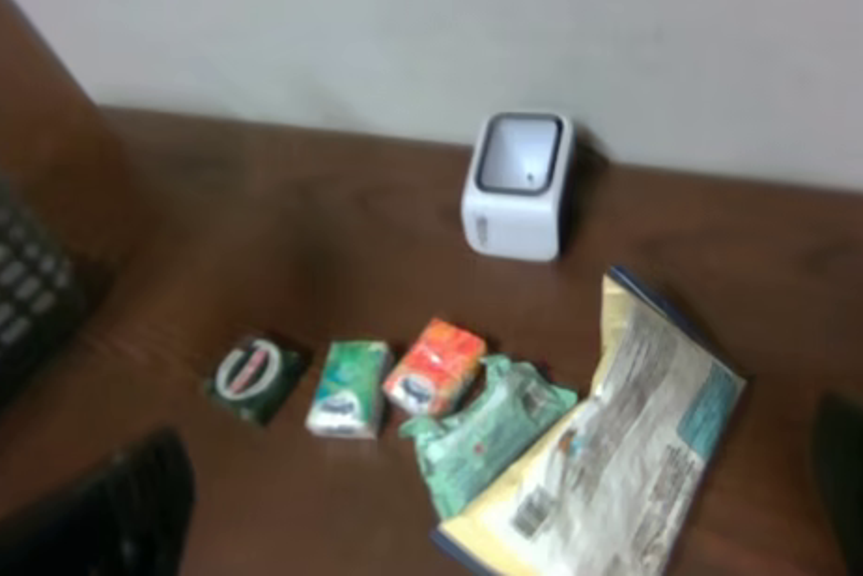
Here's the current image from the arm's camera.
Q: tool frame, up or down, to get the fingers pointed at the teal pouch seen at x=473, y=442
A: down
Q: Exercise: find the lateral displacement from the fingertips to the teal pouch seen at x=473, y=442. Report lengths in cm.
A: 0.7 to the left
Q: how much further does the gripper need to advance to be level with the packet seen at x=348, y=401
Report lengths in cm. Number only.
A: 29.6
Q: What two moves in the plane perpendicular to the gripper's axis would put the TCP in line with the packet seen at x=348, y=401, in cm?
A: 10.4 to the left and 23.5 down
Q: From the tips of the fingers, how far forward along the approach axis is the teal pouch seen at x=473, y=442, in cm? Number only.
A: 24.4
